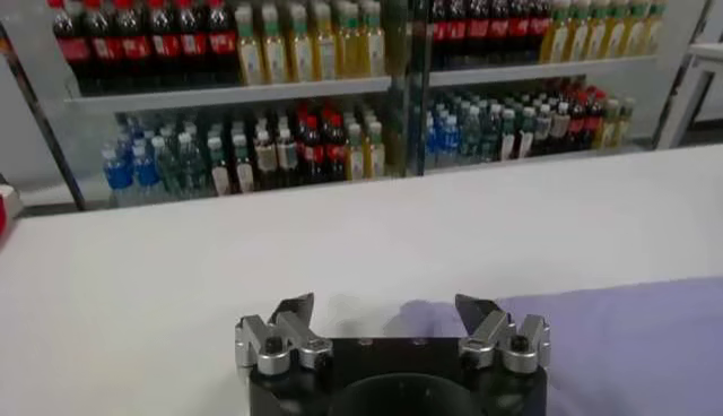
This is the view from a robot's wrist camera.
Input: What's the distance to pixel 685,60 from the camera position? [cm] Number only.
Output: 120.9
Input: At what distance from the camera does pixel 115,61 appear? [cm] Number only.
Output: 96.3
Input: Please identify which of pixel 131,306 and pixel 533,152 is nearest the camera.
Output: pixel 131,306
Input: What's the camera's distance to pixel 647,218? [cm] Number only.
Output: 35.2
